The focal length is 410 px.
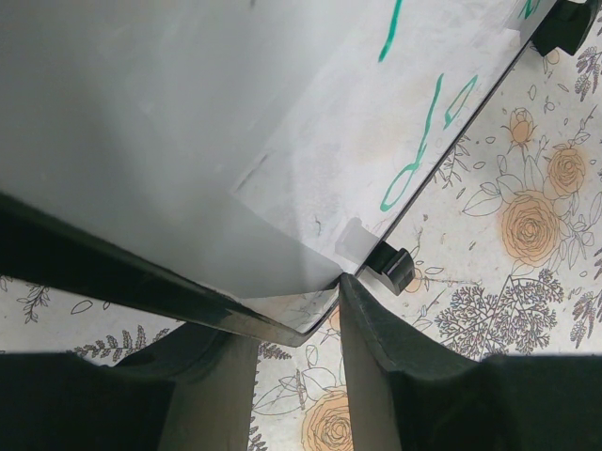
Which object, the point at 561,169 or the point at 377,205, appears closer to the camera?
the point at 377,205

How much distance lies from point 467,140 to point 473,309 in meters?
0.089

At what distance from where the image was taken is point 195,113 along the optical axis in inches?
1.63

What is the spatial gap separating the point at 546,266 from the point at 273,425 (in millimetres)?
169

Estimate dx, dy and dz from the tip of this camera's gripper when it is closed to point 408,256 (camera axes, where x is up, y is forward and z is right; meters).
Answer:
(0.007, 0.019, 0.045)

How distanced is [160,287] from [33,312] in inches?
5.38

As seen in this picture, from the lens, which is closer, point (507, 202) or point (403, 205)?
point (403, 205)

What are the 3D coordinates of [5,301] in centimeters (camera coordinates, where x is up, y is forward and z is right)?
(-2.9, 15.7, -11.5)

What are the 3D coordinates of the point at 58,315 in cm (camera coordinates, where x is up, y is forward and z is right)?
(-3.6, 16.1, -9.7)

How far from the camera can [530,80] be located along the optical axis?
219 millimetres

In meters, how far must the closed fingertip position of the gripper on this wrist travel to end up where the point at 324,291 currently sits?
0.015

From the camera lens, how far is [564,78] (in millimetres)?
225

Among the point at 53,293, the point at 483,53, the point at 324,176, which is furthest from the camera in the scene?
the point at 53,293

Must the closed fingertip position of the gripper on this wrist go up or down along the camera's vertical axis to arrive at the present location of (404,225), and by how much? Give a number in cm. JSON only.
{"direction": "up", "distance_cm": 2.0}

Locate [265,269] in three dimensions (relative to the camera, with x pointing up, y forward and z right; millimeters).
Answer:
(-9, 84, -7)

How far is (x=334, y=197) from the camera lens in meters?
0.091

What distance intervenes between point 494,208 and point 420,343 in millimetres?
156

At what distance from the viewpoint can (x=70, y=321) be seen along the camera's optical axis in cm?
16.2

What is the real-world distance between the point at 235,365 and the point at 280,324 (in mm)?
30

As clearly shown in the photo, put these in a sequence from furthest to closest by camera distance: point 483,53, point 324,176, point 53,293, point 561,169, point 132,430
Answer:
point 561,169
point 53,293
point 483,53
point 324,176
point 132,430

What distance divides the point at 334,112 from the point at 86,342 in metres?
0.150

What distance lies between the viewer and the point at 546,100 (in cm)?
22.2

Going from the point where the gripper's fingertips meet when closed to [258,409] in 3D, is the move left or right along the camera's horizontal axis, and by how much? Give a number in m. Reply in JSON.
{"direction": "left", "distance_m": 0.020}

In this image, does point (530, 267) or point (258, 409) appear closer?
point (258, 409)

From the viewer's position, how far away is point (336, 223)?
0.338 ft

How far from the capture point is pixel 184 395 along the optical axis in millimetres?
53

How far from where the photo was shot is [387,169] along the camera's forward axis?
11.2cm
